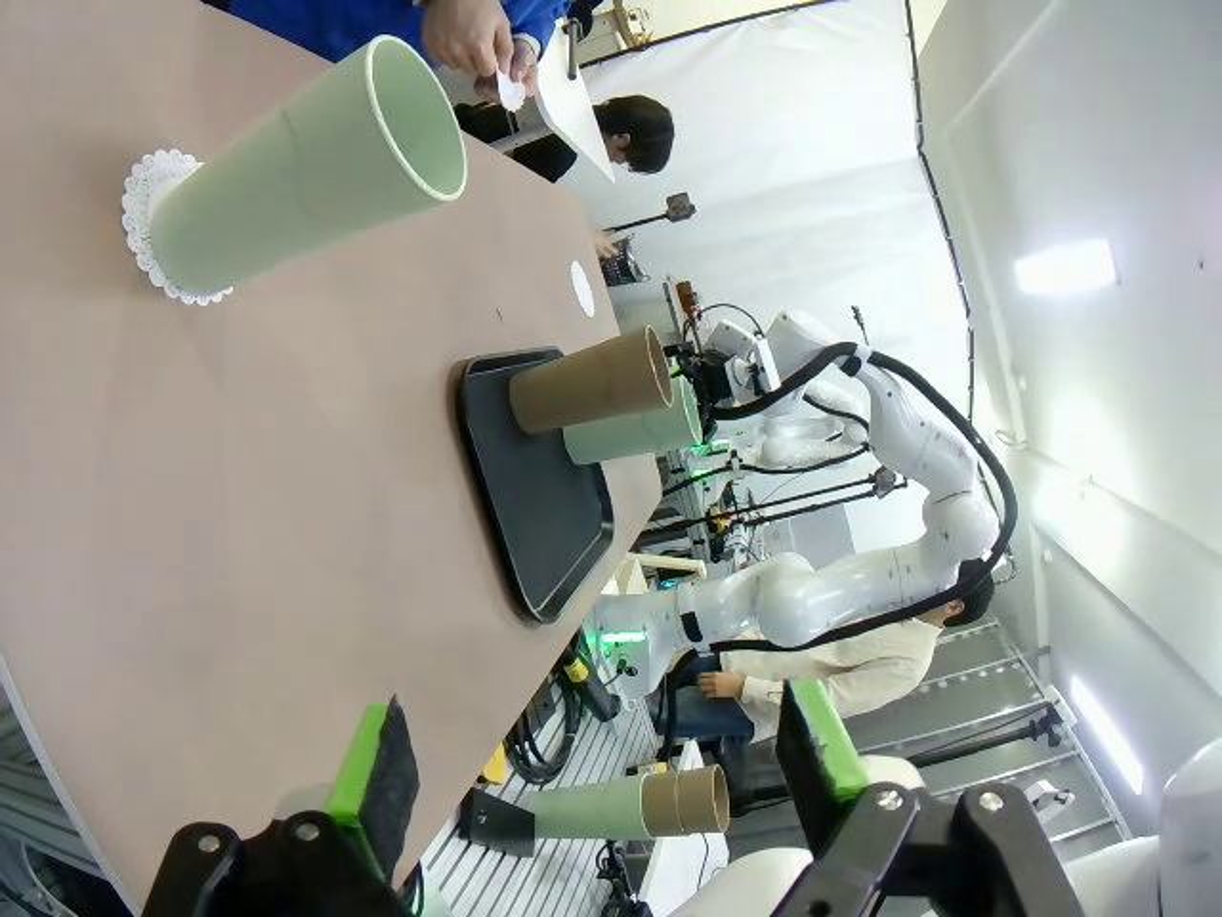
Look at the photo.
how wide the brown cup at [617, 377] is?
A) 71 mm B) 37 mm
Answer: A
Looking at this picture, how long is the brown cup at [617, 377]?
A) 77 mm B) 163 mm C) 346 mm D) 36 mm
Answer: B
How far off is the white coaster at [159, 170] from the mint cup at [363, 151]?
A) 161 mm B) 82 mm
Answer: A
